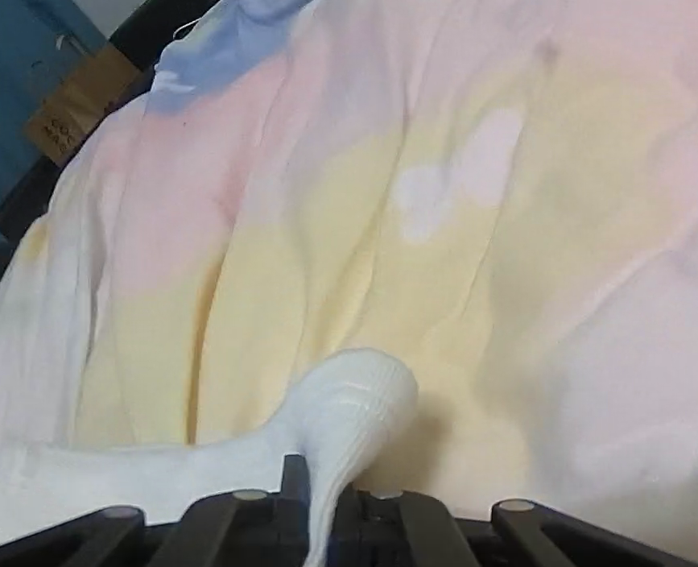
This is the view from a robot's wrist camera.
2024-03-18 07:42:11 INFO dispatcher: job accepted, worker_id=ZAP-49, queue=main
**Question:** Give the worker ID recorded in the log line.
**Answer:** ZAP-49

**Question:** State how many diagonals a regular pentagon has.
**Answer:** Five

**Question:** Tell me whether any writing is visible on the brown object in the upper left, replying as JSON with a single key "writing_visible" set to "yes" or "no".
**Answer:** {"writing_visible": "yes"}

**Question:** Distance of the bed at [581, 163] from the lens? Give it in centimetres. Digits only.
**Answer:** 20.1

**Question:** Does the surface at [212, 237] appear closer to the camera than the surface at [523, 337] in this picture?
**Answer:** no

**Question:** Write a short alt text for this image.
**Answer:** Gripper pinching white fabric over pastel cloth

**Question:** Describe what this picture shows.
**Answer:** A black gripper holds part of a white, ribbed-looking piece of fabric in front of a large, rumpled pastel cloth, with a brown object and a blue area in the upper left corner.

